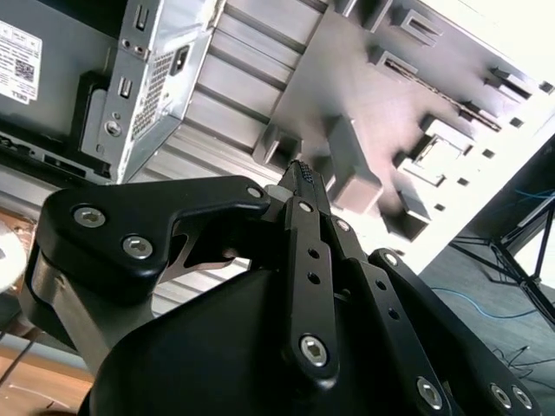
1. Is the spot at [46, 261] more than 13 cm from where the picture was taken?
no
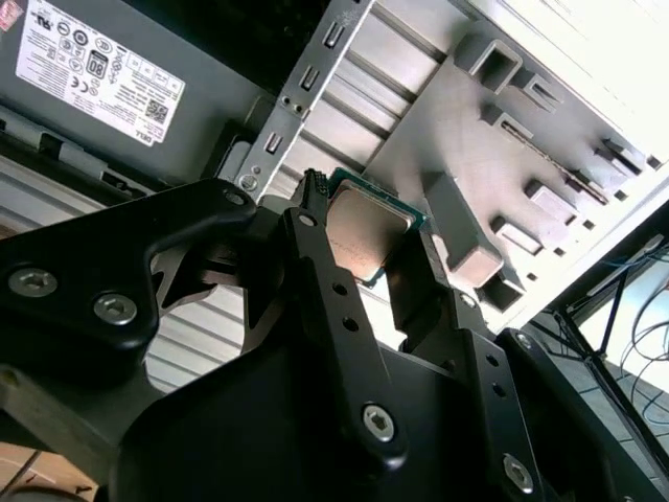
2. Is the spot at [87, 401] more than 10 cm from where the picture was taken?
no
